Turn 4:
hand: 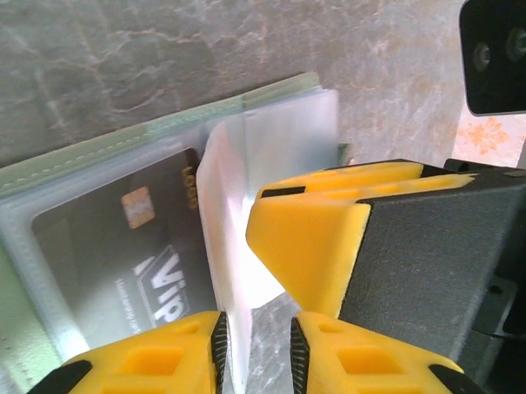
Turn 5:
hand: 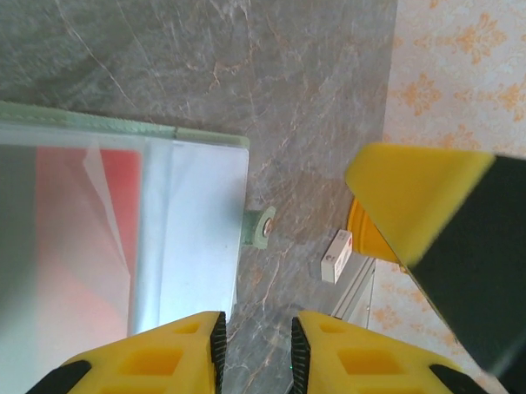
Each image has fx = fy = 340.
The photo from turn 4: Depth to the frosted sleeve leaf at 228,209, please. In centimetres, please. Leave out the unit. 13.7
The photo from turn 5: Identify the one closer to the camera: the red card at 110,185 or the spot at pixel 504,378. spot at pixel 504,378
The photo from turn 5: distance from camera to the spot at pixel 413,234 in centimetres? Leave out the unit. 9.2
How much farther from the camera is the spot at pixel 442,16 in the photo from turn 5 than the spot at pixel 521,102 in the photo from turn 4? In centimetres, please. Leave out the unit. 33.8
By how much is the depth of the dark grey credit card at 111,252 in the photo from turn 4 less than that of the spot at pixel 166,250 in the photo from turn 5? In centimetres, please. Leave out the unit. 4.7
